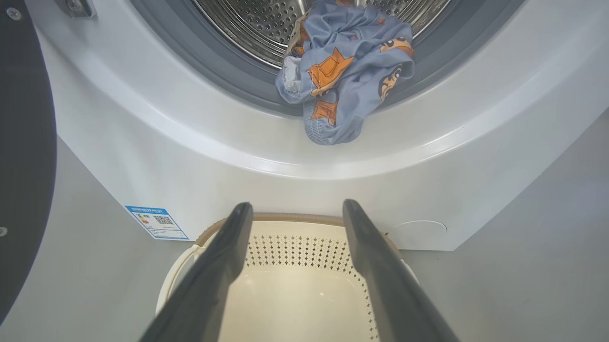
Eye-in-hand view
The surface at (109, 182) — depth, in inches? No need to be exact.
Approximately 12 in

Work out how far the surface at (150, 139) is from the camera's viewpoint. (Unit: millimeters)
Approximately 250 mm

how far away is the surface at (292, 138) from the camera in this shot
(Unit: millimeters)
Approximately 270 mm

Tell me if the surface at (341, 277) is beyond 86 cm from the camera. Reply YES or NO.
NO

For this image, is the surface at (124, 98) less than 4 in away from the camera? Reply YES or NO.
NO

